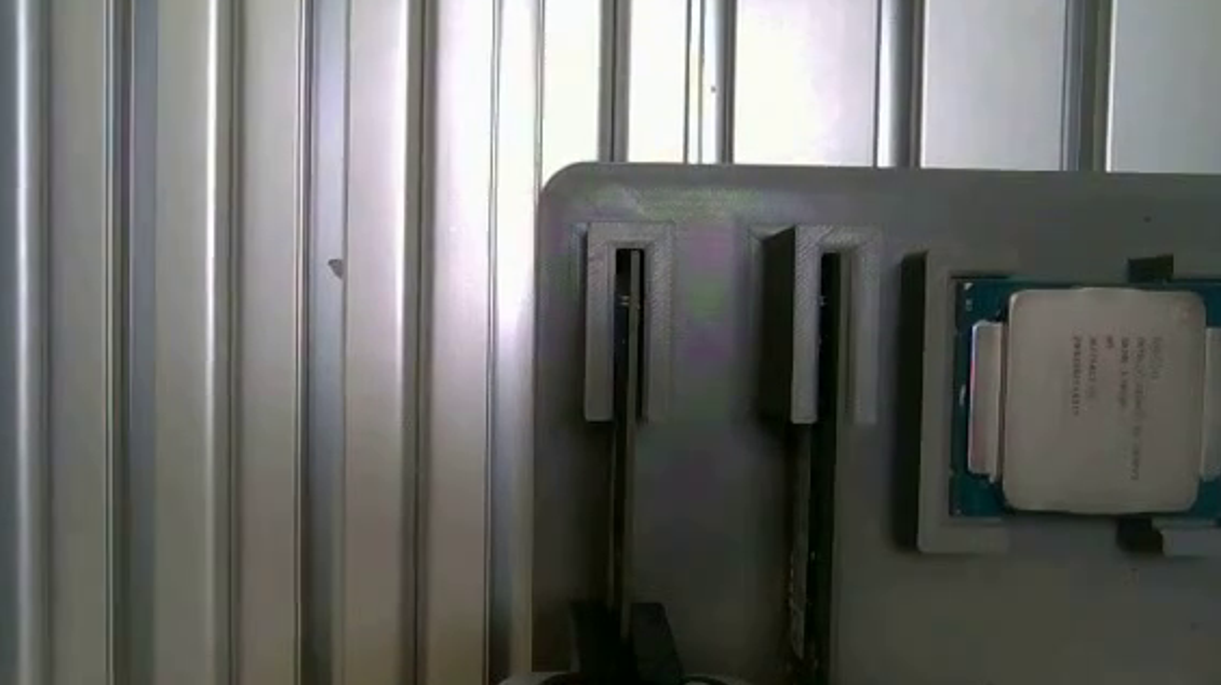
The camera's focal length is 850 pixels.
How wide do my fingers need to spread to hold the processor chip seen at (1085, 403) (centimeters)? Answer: 3.9cm
